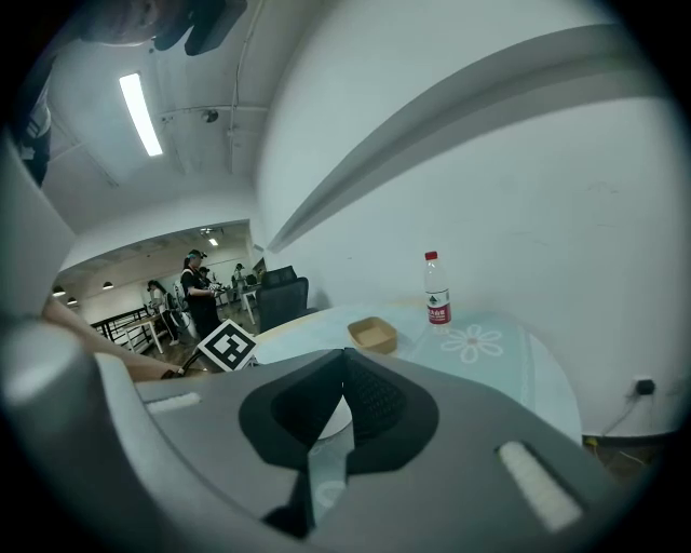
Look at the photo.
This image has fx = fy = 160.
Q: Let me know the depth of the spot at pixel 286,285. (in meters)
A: 1.436m
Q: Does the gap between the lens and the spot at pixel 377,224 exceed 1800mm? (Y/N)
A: N
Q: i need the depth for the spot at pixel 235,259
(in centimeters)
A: 455.4cm
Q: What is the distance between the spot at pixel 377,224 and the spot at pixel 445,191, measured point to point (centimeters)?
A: 39.5cm
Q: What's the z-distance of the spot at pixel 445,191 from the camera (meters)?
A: 0.547m
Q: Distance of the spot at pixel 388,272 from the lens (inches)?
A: 35.1in
